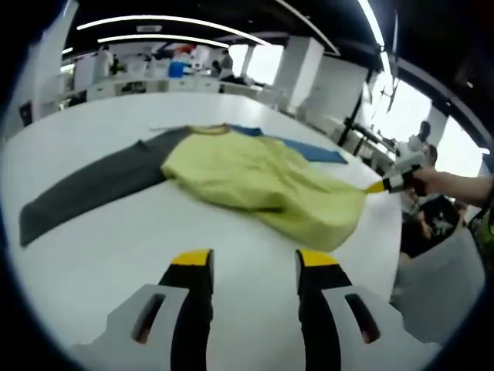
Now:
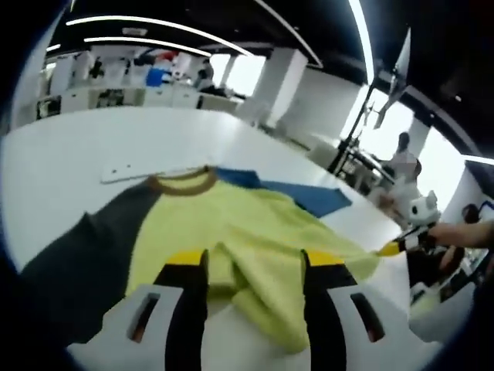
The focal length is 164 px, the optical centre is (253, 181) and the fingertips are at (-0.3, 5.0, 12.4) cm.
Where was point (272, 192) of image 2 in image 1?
[271, 138]
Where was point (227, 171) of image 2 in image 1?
[239, 127]
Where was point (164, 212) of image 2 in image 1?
[194, 142]
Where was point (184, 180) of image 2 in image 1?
[208, 129]
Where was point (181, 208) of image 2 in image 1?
[206, 141]
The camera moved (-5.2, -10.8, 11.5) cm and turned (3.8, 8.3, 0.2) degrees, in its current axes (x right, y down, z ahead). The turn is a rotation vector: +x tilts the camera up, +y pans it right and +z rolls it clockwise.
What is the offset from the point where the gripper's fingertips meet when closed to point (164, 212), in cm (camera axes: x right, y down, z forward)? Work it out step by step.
In image 1: (194, 142)
Lens distortion: too large to triangulate
Depth ~ 20.2 cm
Right of the camera ~ -12.5 cm
Down from the camera ~ 4.4 cm
Offset = (right, down, depth) - fingertips = (-12.5, 4.4, 20.2) - (-0.3, 5.0, 12.4) = (-12.2, -0.6, 7.8) cm
Between the fingers? no
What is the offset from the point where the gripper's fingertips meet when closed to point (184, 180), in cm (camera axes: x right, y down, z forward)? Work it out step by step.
In image 1: (208, 129)
Lens distortion: too large to triangulate
Depth ~ 28.0 cm
Right of the camera ~ -12.4 cm
Down from the camera ~ -0.2 cm
Offset = (right, down, depth) - fingertips = (-12.4, -0.2, 28.0) - (-0.3, 5.0, 12.4) = (-12.1, -5.2, 15.6) cm
Between the fingers? no
